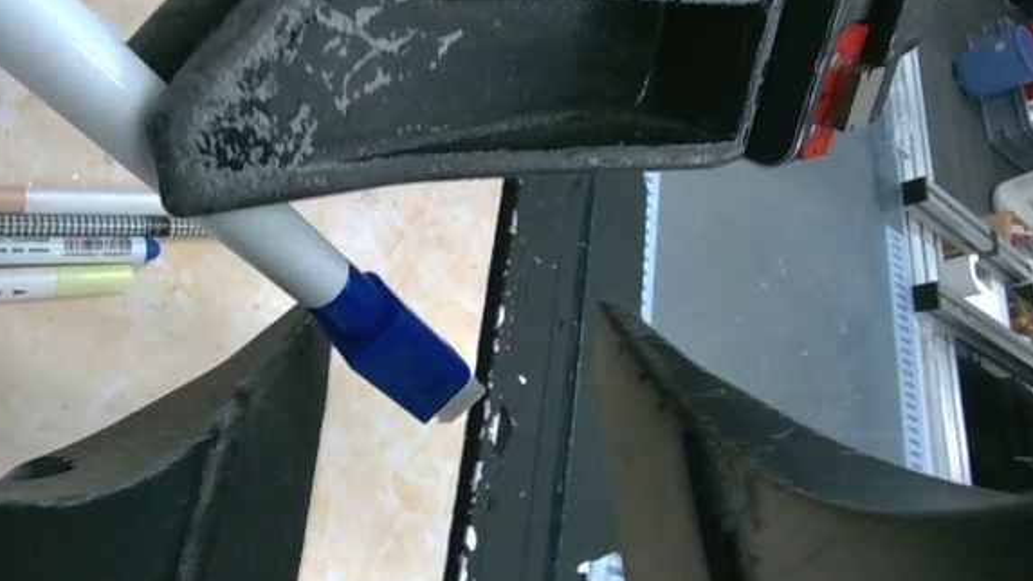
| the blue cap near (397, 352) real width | 1.2 cm |
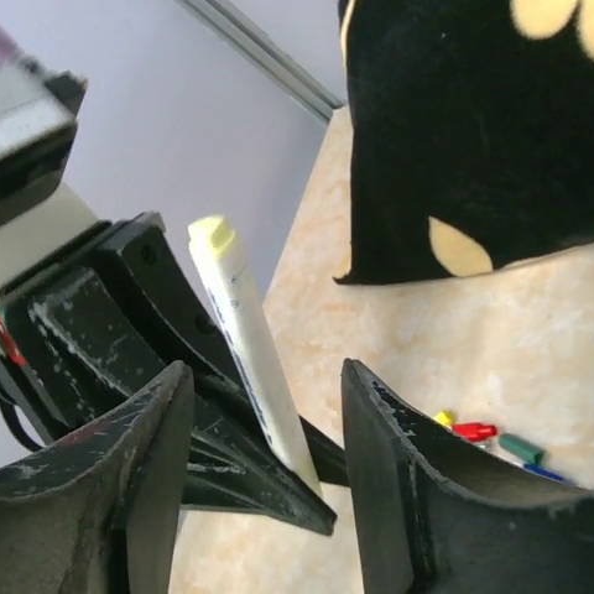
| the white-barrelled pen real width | 1.2 cm |
